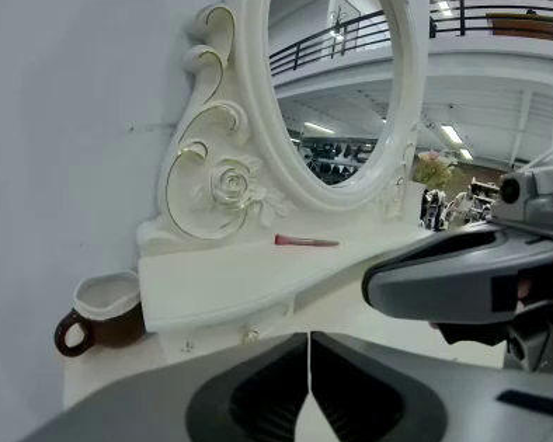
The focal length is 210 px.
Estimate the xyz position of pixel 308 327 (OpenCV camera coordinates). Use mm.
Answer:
(46, 165, 300)

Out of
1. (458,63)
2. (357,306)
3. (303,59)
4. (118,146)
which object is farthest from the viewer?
(303,59)

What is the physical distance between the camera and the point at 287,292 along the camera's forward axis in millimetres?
232

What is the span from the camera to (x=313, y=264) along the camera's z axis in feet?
0.969

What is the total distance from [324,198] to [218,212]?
0.204 meters

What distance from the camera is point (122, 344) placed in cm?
21.6

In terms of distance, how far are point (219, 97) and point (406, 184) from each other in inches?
25.06

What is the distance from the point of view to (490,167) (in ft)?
12.749

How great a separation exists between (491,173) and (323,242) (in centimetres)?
668.4

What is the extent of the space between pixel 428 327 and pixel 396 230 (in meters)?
0.316

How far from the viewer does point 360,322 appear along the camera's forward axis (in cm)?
31.3

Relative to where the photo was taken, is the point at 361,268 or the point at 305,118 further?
the point at 305,118

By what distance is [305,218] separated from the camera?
403 mm

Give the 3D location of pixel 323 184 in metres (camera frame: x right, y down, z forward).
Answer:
(0.087, -0.070, 0.389)

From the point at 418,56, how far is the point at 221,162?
0.701 metres

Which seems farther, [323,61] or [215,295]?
[323,61]

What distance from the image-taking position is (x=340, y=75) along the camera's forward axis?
10.292 ft

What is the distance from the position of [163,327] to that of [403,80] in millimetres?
766

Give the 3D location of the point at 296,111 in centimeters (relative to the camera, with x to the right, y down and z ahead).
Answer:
(38.4, -232.4, 422.2)

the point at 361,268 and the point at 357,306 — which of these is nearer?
the point at 357,306

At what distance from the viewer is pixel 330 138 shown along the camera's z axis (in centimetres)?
397.4

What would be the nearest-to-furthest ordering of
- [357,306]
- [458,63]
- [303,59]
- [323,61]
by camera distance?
1. [357,306]
2. [458,63]
3. [323,61]
4. [303,59]

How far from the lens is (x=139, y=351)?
220 mm
